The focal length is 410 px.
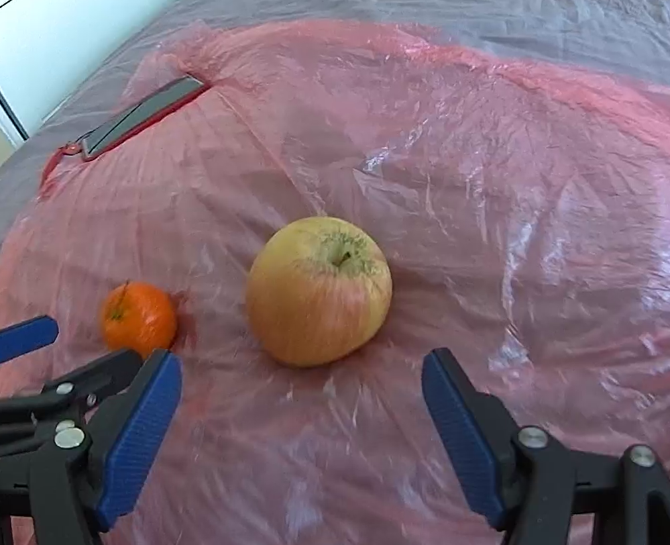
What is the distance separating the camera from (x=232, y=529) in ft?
0.49

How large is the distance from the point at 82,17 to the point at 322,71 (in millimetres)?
836

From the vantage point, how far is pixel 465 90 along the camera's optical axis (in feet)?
0.92

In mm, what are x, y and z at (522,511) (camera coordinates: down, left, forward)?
(41, -33, 57)

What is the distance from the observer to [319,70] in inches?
12.12

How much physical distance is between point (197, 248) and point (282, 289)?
9.2 cm

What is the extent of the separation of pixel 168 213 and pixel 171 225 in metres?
0.01

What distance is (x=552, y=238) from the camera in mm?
198

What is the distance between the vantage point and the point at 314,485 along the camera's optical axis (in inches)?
6.26

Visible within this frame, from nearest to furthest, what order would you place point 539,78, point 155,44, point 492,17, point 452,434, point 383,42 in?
point 452,434 → point 539,78 → point 383,42 → point 492,17 → point 155,44

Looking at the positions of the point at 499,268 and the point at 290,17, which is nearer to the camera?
the point at 499,268

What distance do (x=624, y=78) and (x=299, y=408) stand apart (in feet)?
1.18

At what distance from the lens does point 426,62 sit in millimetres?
307

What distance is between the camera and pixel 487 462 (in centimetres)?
7.3

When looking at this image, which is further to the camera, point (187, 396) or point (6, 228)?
point (6, 228)

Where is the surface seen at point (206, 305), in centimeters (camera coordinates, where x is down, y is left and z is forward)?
(1.9, 7.3, 22.8)

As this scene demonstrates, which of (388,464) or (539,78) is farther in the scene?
(539,78)

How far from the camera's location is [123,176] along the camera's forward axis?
1.011 ft

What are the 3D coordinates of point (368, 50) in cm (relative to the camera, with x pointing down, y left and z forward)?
(-19.0, -3.2, 31.8)

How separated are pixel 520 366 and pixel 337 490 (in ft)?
0.32

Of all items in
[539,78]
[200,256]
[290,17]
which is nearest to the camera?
[200,256]

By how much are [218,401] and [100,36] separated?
1.01 m

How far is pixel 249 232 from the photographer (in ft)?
0.80
